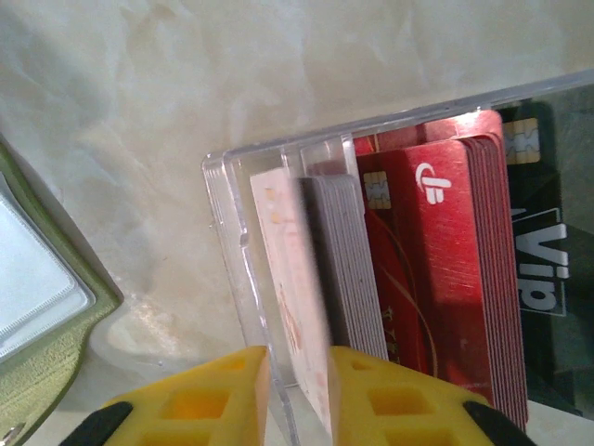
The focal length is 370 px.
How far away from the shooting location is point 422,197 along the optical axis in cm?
9.3

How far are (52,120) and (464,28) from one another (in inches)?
6.37

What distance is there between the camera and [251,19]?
135 millimetres

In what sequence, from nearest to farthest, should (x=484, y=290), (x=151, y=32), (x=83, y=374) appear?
(x=484, y=290), (x=151, y=32), (x=83, y=374)

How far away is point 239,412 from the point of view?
0.200ft

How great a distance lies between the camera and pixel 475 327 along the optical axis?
0.092 m

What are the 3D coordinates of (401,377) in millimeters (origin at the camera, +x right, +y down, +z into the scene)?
(21, 30, 72)

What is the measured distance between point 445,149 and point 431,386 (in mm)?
52

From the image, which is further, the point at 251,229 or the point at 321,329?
the point at 251,229

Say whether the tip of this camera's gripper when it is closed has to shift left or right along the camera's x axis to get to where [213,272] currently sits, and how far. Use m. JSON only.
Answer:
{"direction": "left", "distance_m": 0.035}

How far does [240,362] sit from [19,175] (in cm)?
12.7

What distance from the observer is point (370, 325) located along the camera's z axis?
10.0cm

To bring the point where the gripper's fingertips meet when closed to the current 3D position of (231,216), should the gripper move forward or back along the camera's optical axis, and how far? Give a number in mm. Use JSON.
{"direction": "forward", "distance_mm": 55}

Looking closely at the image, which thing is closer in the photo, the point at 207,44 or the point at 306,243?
the point at 306,243

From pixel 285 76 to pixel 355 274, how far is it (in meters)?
0.084

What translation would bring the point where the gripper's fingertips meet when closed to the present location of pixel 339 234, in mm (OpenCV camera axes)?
(10, -33, 1)

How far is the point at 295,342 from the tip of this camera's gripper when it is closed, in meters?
0.032

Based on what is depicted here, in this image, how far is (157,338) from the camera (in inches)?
6.23

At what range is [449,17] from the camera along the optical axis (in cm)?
13.5

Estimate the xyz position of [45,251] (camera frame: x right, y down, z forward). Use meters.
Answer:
(-0.099, 0.010, 0.142)

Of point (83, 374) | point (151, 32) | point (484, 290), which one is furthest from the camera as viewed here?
point (83, 374)

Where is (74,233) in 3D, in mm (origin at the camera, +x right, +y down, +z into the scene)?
(-92, 3, 149)

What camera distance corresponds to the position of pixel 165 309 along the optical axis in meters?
0.156

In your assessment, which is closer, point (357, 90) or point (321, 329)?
point (321, 329)

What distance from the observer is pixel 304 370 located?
12.2 cm

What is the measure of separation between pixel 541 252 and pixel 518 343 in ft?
0.080

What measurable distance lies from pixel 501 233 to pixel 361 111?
0.247 feet
